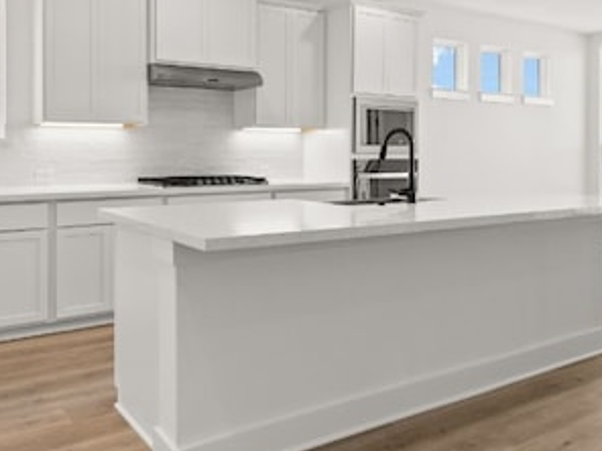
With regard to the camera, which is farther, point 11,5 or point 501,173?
point 501,173

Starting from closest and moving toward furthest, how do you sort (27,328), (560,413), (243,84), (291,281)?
(291,281) < (560,413) < (27,328) < (243,84)

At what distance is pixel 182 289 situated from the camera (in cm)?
215

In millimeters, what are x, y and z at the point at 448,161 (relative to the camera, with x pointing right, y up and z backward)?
(1640, 750, -7086)

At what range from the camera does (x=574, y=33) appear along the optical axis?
27.2 feet

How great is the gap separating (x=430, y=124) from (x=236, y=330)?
5.08m

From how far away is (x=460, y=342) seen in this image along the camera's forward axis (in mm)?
3060

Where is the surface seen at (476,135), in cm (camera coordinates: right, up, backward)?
(204, 109, -736)

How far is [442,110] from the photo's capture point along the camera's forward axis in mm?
6995

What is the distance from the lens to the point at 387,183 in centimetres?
572

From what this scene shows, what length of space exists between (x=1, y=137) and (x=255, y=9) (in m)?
2.18

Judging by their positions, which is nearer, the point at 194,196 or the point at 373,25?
the point at 194,196

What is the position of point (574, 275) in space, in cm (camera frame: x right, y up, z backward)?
(148, -25, -357)

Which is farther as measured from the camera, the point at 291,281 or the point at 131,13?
the point at 131,13

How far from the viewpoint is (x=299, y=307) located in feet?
8.15

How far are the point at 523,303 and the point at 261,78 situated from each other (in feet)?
8.87

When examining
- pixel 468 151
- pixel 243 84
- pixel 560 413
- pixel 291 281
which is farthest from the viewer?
pixel 468 151

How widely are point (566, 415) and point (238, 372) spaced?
60.2 inches

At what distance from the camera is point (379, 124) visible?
18.5ft

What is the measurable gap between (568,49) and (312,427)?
7.37 metres

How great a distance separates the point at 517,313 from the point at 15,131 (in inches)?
136

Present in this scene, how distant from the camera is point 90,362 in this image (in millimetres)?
3438

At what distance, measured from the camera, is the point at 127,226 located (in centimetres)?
244
